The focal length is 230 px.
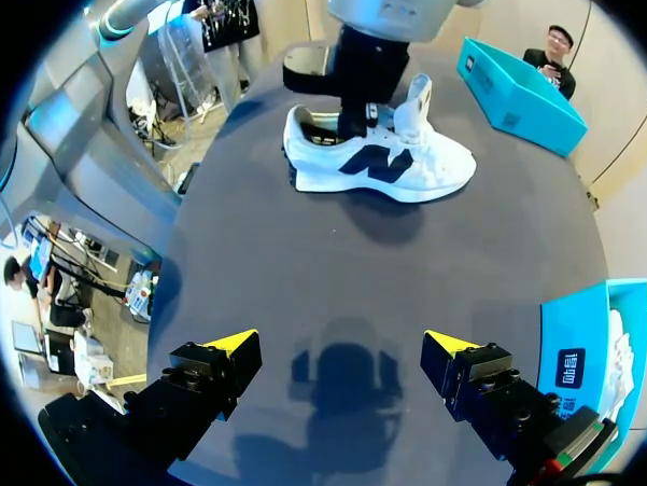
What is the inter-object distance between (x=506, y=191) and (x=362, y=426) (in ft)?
1.455

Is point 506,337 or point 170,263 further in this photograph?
point 170,263

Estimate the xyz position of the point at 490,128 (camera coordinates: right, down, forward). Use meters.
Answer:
(0.380, -0.274, 0.371)

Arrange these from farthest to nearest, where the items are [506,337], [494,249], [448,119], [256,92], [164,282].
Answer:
[256,92] → [448,119] → [164,282] → [494,249] → [506,337]

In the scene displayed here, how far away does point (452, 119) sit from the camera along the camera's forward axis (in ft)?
1.272

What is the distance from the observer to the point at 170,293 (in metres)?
0.308

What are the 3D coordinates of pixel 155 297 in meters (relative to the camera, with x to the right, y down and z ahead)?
(-0.297, 0.091, 0.309)

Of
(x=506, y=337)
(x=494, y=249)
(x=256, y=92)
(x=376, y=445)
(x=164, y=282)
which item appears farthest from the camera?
(x=256, y=92)

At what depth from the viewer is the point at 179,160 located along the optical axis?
163.6cm

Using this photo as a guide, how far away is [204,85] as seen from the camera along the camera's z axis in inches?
68.51

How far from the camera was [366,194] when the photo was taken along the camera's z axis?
0.330 meters

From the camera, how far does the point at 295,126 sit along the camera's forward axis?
265mm

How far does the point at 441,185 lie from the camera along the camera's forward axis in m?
0.279

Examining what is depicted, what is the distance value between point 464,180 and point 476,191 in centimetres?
5.9

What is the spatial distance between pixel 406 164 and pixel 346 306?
19.9cm

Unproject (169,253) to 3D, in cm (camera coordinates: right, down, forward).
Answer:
(-27.6, 1.6, 33.7)

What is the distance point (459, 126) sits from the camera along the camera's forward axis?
14.83 inches

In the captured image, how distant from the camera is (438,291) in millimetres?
262

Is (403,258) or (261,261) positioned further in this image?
(261,261)

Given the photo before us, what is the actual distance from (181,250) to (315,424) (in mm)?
337

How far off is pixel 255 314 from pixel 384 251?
0.191m

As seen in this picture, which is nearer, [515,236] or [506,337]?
[506,337]

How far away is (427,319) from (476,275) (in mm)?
98
